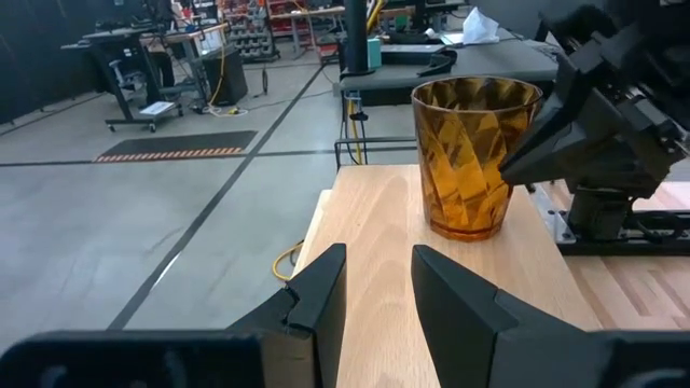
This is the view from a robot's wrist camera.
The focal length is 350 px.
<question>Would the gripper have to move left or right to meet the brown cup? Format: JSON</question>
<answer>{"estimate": "right"}</answer>
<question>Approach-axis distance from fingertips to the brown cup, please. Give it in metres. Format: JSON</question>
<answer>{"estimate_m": 0.142}</answer>
